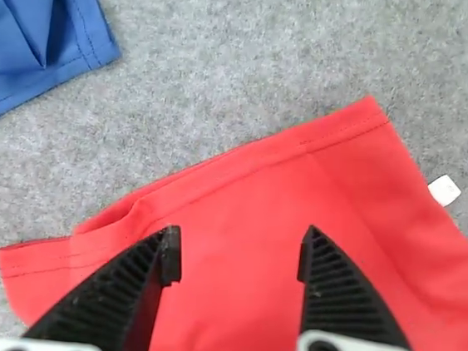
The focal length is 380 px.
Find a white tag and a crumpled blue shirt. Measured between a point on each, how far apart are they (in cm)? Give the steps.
White tag: at (445, 190), depth ≈ 23.9 cm
Crumpled blue shirt: at (12, 28), depth ≈ 18.4 cm
Offset in the image plane ≈ 25.9 cm
Depth offset = 23.9 − 18.4 = 5.5 cm
Straight-line distance = √(offset in the image plane² + depth offset²) = √(25.9² + 5.5²) = 26.5 cm
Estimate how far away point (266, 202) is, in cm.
23.2
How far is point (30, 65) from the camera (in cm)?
19.3
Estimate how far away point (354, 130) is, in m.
0.219
